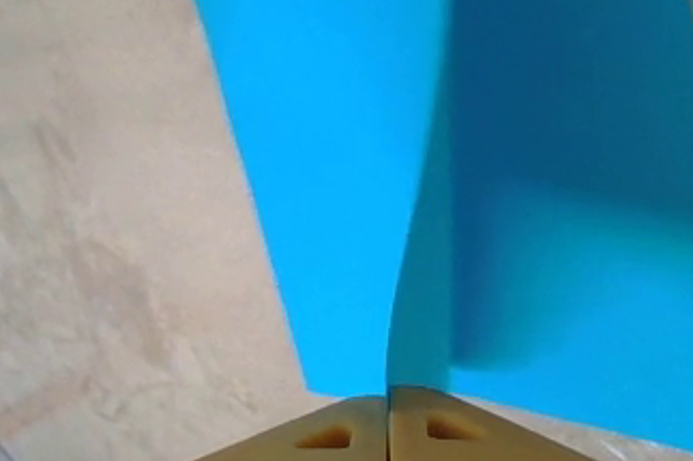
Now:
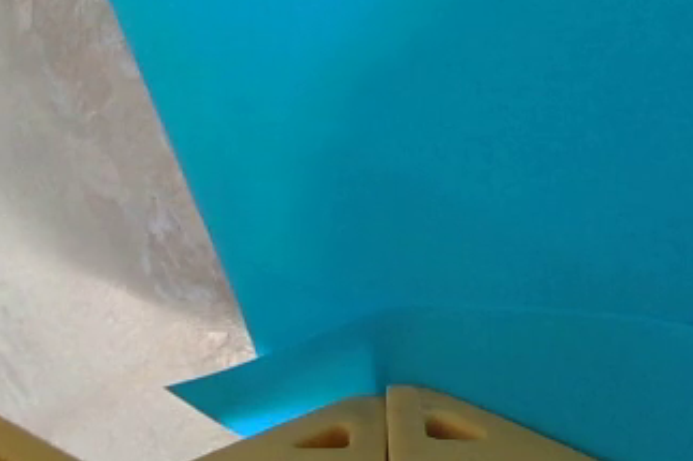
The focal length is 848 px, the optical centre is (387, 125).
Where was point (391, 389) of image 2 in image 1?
moved
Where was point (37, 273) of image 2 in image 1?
[78, 14]
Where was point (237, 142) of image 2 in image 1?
out of view
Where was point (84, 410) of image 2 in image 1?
[114, 139]
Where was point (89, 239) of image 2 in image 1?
out of view
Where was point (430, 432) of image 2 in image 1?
on the gripper
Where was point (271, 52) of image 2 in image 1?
out of view
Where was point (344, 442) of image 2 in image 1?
on the gripper
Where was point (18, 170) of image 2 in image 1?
out of view
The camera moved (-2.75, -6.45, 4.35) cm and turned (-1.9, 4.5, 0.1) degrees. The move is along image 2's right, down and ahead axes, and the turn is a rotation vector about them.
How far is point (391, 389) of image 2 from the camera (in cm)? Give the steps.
In image 1: it moved, so can't triangulate
Depth ≈ 9.1 cm
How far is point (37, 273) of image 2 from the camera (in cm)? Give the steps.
In image 1: (78, 14)
Lens distortion: small
With the camera's turn undone = (78, 14) rotated by (1.9, -4.5, -0.1) degrees = (-2, -18)
Shift in y = -18 - 273 = -291 px
Pixels from centre = -18 - 125 = -143 px
Depth = (focal length * move down - pixels from centre * move ahead) / shift = (848 * (-6.45) - (-143) * 4.35) / (-291) = (-5469.6 - (-622.05)) / (-291) = -4847.55 / (-291) = 16.7 cm
